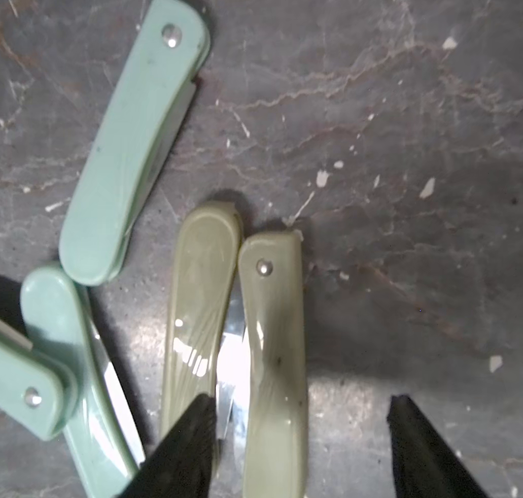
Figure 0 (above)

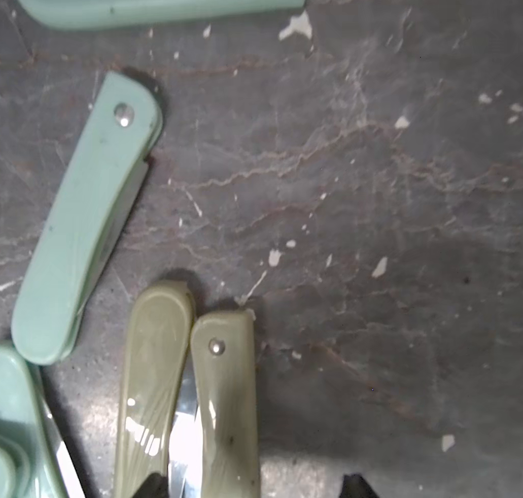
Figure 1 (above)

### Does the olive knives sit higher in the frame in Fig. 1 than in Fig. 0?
no

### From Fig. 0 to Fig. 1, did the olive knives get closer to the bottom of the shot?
yes

